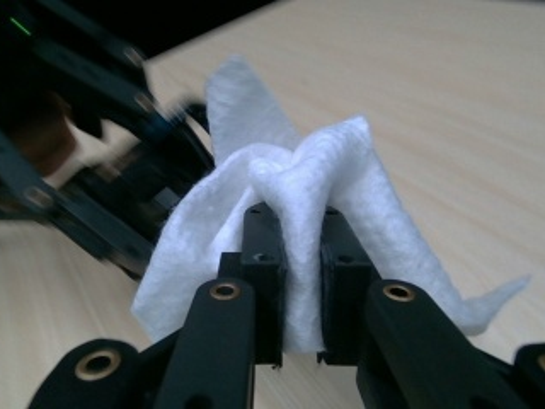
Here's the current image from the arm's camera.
**Say the depth of the surface at (336,338). Reply in plain English.**
It's roughly 8 centimeters from the lens.

**Estimate the true distance between the surface at (121,225) and the bunched white wipe @ (302,183). Reply in plain English.**
Somewhere around 7 centimeters.

**I'm trying to tell which is farther from the camera, the surface at (307,339) or the surface at (484,167). Reply in plain English.**
The farther one is the surface at (484,167).

**Check: the bunched white wipe @ (302,183) nearer than 20 centimeters to camera? Answer yes or no.**
yes

**The surface at (430,305) or the surface at (121,225), which one's closer? Reply in plain English.**
the surface at (430,305)

**Please report the distance between the lens and the surface at (19,380). Reply in plain English.**
19 centimeters from the camera.

**Give me the depth of the surface at (31,348). Reply in plain English.**
I'd say 21 centimeters.

**Q: distance between the surface at (484,167) and the surface at (430,305)? Reply in plain English.**
About 22 centimeters apart.

